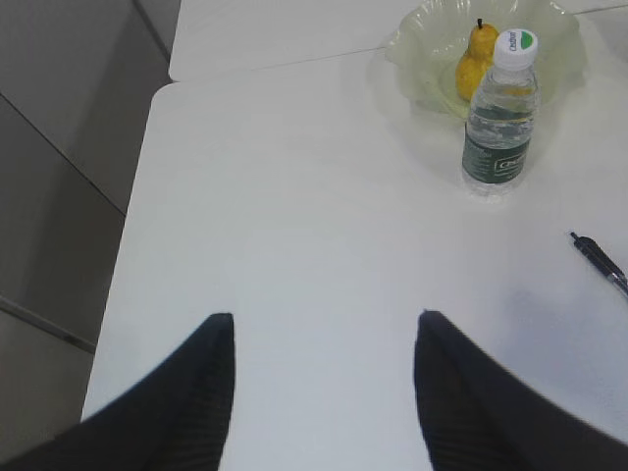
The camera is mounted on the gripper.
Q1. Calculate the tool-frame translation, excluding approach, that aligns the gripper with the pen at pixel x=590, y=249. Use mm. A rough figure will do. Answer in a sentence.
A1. Move 253 mm to the right and 117 mm down.

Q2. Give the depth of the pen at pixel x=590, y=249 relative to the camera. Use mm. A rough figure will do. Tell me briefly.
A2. Somewhere near 454 mm.

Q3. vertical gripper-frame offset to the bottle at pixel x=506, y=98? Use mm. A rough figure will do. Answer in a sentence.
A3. The bottle at pixel x=506, y=98 is 21 mm up.

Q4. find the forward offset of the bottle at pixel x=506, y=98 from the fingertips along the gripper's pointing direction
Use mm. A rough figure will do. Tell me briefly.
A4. 317 mm from the fingertips.

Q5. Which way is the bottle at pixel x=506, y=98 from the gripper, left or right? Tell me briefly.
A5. My answer: right.

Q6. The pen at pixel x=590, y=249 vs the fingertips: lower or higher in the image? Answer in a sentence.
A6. In the image, the pen at pixel x=590, y=249 appears higher than the fingertips.

